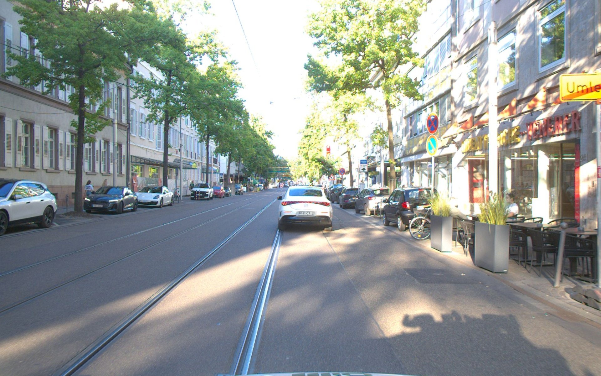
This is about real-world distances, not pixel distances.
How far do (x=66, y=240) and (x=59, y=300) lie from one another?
306 inches

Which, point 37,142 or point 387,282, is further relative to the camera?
point 37,142

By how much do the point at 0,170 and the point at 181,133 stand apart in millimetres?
40185

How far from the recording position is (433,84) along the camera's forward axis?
31072 millimetres

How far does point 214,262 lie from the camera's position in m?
10.1

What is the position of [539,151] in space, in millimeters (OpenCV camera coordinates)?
(8391, -1146, 18128)

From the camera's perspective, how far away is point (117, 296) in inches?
268

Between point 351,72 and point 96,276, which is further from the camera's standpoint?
point 351,72

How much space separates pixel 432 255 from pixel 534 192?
868 centimetres

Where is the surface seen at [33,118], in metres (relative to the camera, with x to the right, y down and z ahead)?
(-15.07, -3.49, 28.04)

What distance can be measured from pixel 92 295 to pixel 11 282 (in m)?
1.79

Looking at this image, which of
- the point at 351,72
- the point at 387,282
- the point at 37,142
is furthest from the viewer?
the point at 37,142

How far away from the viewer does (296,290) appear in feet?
23.7

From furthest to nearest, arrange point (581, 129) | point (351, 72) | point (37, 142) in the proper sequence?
1. point (37, 142)
2. point (351, 72)
3. point (581, 129)

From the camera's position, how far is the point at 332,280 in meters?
8.12

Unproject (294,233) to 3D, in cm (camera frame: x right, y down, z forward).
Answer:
(-35, 146, 1595)

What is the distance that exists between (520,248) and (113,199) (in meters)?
22.0

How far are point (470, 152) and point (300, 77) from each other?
18.3 m

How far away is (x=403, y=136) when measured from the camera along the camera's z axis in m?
38.9

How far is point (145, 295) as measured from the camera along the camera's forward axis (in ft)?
22.3

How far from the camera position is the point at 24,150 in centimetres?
2744

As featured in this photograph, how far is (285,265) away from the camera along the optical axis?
9.51 meters

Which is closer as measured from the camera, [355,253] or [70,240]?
[355,253]
